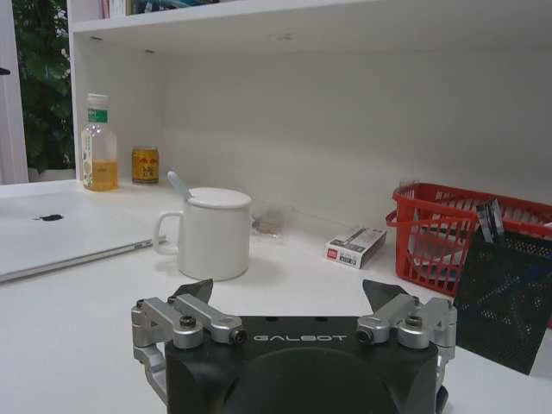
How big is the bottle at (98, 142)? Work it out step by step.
True size ≈ 20.6 cm
Opposite edges: (97, 94), (101, 191)
Apparent size = √((101 - 97)² + (191 - 94)²) = 97 px
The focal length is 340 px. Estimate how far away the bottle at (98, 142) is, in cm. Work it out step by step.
Depth = focal length × true size / apparent size = 340 × 20.6 / 97 = 72.2 cm
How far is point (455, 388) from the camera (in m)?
0.27
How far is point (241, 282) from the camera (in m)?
0.41
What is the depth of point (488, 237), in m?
0.35
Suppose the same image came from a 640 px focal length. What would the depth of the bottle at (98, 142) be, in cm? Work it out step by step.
Depth = focal length × true size / apparent size = 640 × 20.6 / 97 = 135.9 cm
